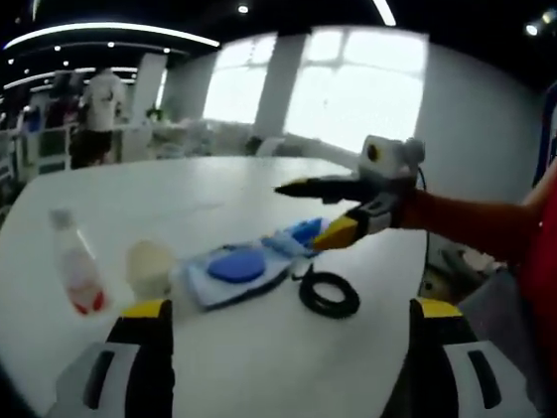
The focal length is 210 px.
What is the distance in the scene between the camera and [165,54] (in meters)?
3.735

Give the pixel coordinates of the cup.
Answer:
(147, 268)

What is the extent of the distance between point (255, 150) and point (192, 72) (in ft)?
12.153

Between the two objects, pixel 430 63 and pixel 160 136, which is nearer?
pixel 430 63

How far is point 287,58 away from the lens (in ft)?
8.637

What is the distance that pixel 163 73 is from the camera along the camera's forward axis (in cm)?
400.4

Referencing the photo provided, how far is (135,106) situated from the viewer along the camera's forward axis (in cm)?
381.9

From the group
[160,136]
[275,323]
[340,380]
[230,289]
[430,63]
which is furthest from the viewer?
[160,136]

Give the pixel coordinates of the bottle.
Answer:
(75,276)

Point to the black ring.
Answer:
(329,294)

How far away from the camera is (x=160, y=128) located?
2.733 m

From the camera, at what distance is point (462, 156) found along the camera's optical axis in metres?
1.518

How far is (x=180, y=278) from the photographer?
0.304 meters

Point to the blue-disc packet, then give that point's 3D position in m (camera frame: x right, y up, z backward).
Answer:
[233, 271], at (-0.075, -0.103, -0.334)

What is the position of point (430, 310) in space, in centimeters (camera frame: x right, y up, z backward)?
(7.3, -4.9, -7.4)

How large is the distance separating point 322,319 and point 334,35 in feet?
10.753

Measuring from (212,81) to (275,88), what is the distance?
1.898 m

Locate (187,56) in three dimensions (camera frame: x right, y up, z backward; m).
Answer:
(-2.524, 4.114, -4.178)

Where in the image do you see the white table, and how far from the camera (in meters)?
(261, 377), 0.184 meters

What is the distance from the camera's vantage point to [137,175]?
2.240 feet

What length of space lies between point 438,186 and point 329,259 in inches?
82.12

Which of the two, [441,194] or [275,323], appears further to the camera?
[441,194]
